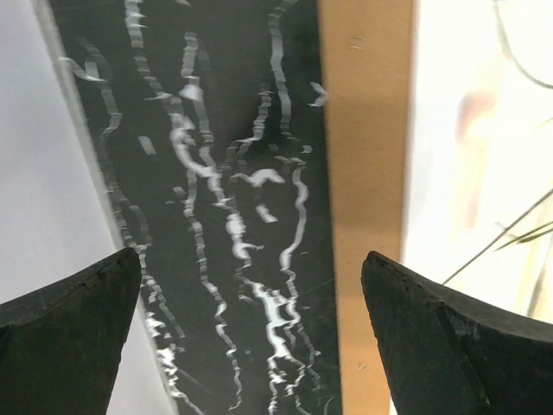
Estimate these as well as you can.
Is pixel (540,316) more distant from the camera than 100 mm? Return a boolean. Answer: True
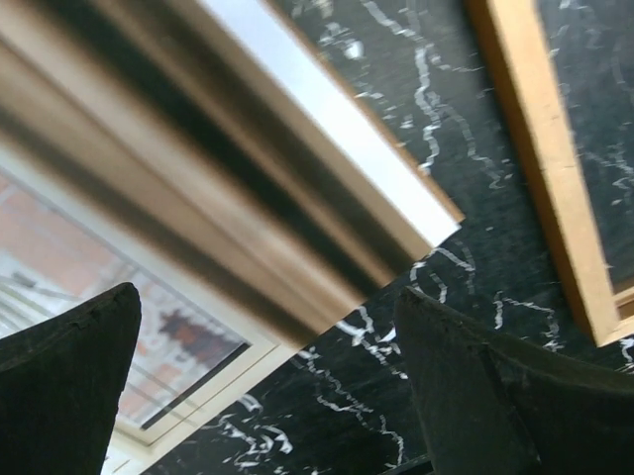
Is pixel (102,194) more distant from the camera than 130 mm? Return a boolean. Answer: True
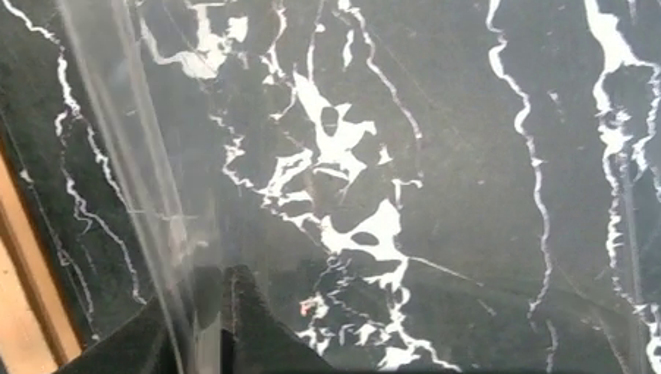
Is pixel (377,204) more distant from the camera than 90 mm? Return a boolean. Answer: True
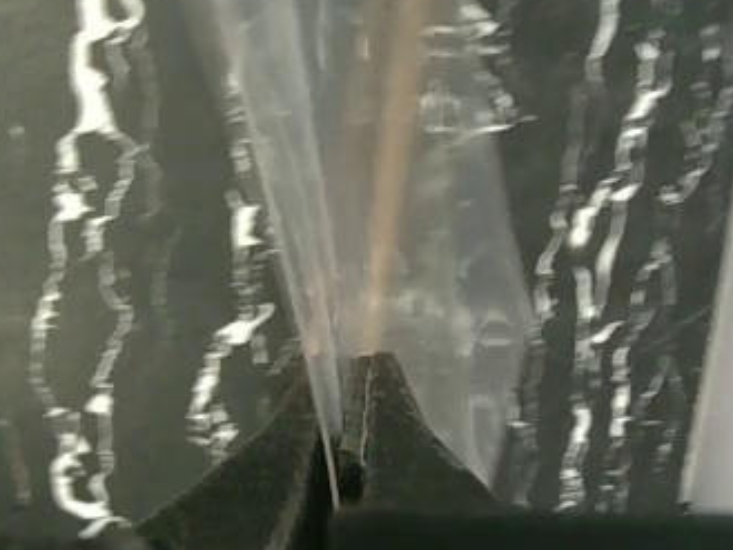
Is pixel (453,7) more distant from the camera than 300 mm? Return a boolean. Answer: True
